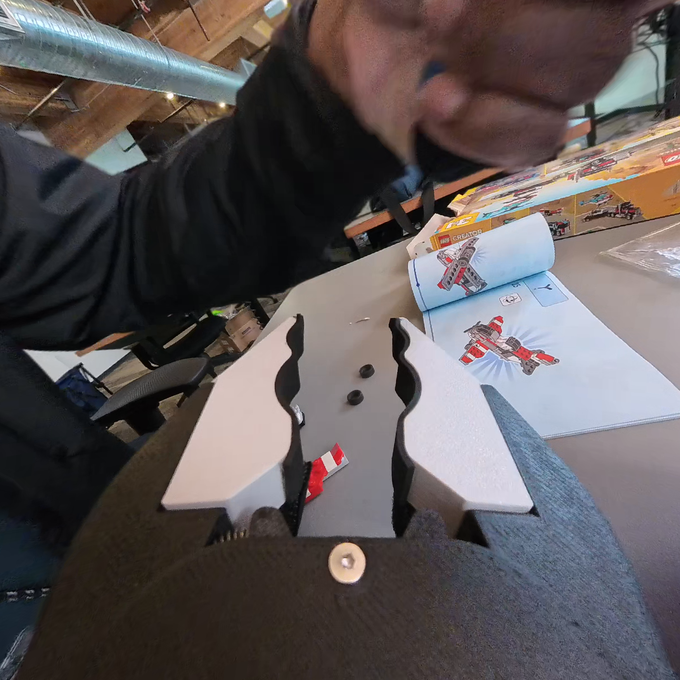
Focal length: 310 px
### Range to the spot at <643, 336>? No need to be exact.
It's roughly 0.20 m from the lens.

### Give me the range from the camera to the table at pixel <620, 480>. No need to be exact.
That's 0.14 m.

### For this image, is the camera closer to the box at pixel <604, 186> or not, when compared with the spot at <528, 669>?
no

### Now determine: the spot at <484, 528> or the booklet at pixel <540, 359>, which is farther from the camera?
I think the booklet at pixel <540, 359>.

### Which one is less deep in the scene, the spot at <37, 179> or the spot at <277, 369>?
The spot at <277, 369> is closer to the camera.

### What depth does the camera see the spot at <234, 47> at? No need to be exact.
Close to 4.67 m.

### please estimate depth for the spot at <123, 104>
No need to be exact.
I'd estimate 4.38 m.

